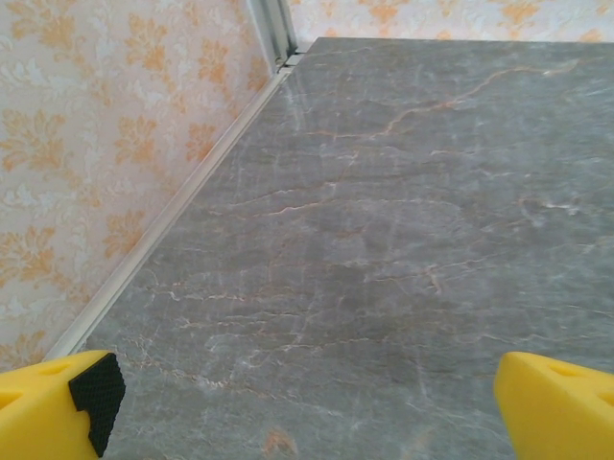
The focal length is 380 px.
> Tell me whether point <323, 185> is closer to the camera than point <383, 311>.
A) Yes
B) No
B)
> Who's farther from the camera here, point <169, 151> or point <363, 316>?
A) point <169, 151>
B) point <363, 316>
A)
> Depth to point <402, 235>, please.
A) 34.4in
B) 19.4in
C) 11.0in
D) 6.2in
C)
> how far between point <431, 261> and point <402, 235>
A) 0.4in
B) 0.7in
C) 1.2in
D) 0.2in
C)
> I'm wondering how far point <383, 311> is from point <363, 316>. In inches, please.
0.5in
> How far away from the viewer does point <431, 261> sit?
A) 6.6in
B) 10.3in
B)
